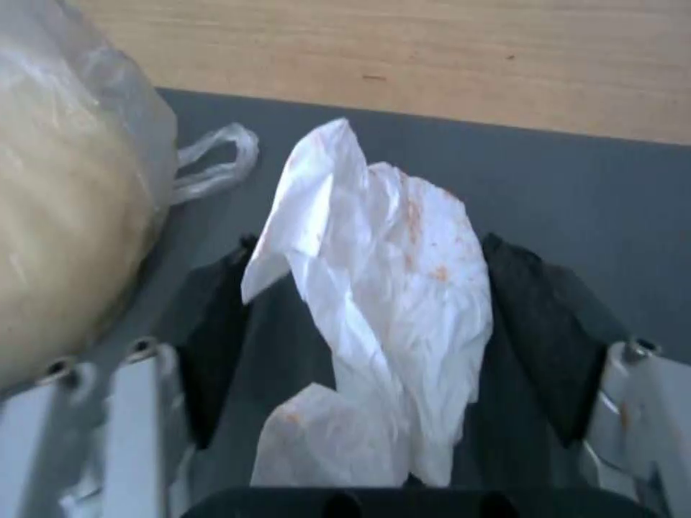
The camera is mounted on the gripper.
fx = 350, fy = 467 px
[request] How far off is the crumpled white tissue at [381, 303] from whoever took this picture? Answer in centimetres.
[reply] It's about 10.5 centimetres away.
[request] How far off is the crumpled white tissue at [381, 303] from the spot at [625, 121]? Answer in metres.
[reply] Looks like 0.145 metres.
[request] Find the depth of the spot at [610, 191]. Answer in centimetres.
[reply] Roughly 14.0 centimetres.
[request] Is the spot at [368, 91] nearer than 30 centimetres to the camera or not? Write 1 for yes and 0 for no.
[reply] 1
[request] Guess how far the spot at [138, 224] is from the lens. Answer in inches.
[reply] Somewhere near 4.8 inches.
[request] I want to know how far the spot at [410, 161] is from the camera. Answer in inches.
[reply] It's about 5.8 inches away.
